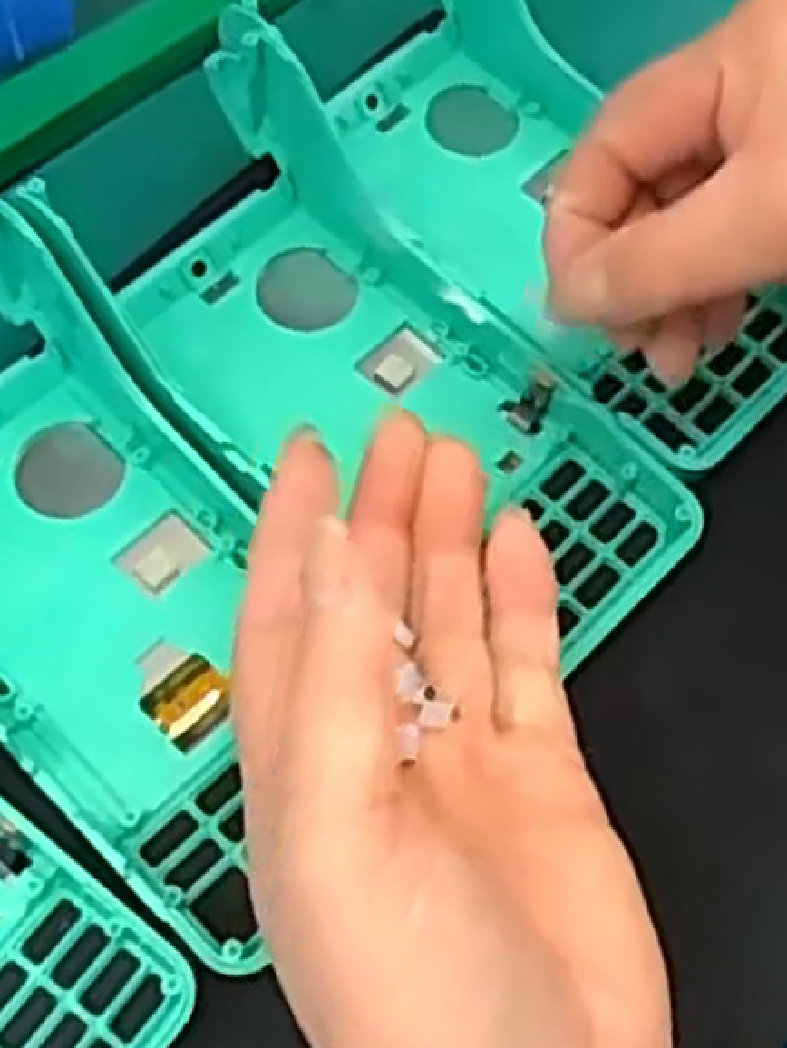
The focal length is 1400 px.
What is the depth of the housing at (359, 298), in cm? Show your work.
Edge pixels: (209, 60), (667, 572)
Actual size ~ 17.0 cm
Size in pixels = sqrt((667 - 209)**2 + (572 - 60)**2) = 687 px
Distance = focal length * actual size / size in pixels = 1400 * 17.0 / 687 = 34.6 cm
